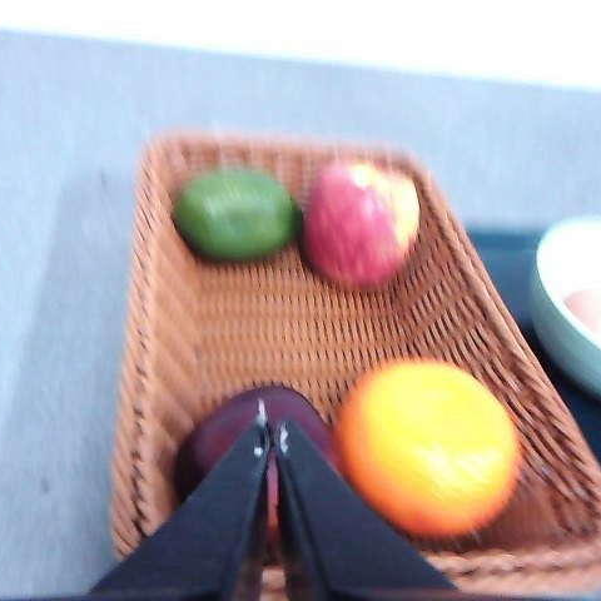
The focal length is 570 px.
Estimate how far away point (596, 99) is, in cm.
72.6
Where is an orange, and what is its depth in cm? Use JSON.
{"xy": [427, 441], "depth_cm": 23.1}
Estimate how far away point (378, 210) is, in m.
0.333
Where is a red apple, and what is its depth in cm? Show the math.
Pixel: (363, 209)
Edge pixels: (361, 163), (361, 286)
Apparent size = 286 - 163 = 123 px
Physical size ≈ 7.8 cm
Distance from the camera = focal length * physical size / apparent size = 570 * 7.8 / 123 = 36.1 cm
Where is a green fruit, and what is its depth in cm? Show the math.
Pixel: (234, 213)
Edge pixels: (173, 214), (301, 214)
Apparent size = 301 - 173 = 128 px
Physical size ≈ 8.2 cm
Distance from the camera = focal length * physical size / apparent size = 570 * 8.2 / 128 = 36.5 cm
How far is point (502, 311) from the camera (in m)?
0.307
